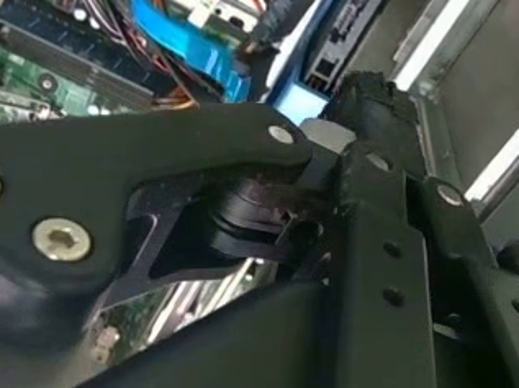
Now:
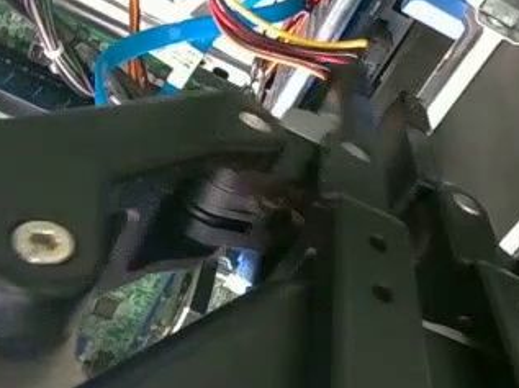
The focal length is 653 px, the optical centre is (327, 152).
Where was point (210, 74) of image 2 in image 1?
[227, 23]
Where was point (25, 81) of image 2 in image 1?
[50, 26]
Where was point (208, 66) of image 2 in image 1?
[225, 15]
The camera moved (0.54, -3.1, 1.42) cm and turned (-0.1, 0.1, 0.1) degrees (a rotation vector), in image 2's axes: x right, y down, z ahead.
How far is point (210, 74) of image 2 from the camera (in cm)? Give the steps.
Same point in image 1: (227, 23)
Lens distortion: small
Without the rotation = (227, 23) rotated by (0.1, -0.1, -0.1) degrees = (226, 22)
Parallax in y = 22 - 74 = -52 px
Pixels from centre = 22 - 152 = -130 px
Depth = (focal length * move down - pixels from centre * move ahead) / parallax = (653 * (-3.1) - (-130) * 1.42) / (-52) = (-2024.3 - (-184.6)) / (-52) = -1839.7 / (-52) = 35.4 cm
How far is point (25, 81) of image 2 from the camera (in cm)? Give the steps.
Same point in image 1: (50, 26)
Lens distortion: small
Without the rotation = (50, 26) rotated by (0.1, -0.1, -0.1) degrees = (48, 25)
Parallax in y = 25 - 81 = -56 px
Pixels from centre = 25 - 152 = -127 px
Depth = (focal length * move down - pixels from centre * move ahead) / parallax = (653 * (-3.1) - (-127) * 1.42) / (-56) = (-2024.3 - (-180.34)) / (-56) = -1843.96 / (-56) = 32.9 cm
